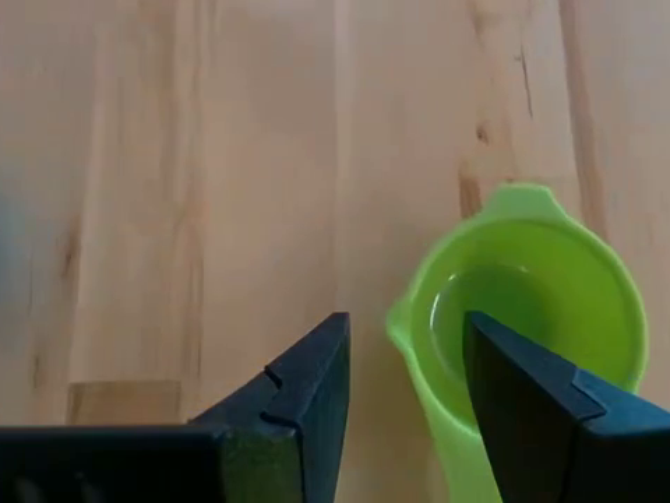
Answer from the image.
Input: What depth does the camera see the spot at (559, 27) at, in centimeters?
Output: ~17 cm
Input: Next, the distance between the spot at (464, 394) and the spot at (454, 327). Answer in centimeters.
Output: ~2 cm
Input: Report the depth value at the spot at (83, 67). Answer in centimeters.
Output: ~18 cm
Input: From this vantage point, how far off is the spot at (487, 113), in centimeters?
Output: ~17 cm
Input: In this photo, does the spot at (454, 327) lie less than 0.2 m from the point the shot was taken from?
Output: yes
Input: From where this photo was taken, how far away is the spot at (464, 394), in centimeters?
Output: ~14 cm
